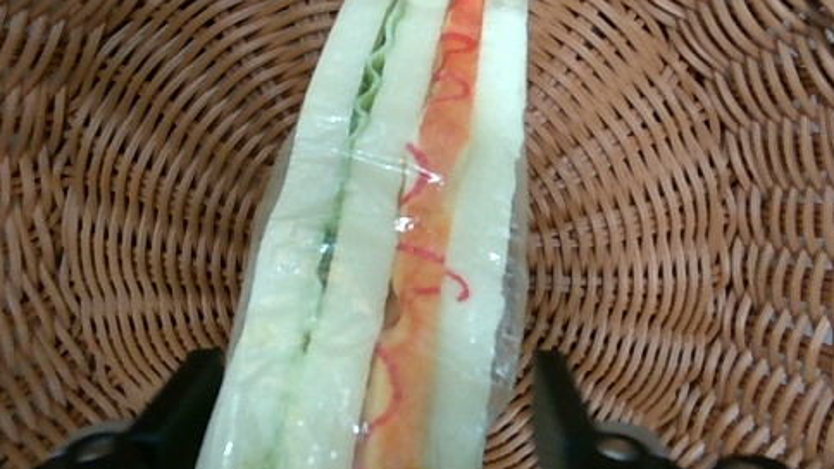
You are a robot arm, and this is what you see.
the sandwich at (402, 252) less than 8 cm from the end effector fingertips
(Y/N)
Y
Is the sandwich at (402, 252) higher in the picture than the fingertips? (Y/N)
Y
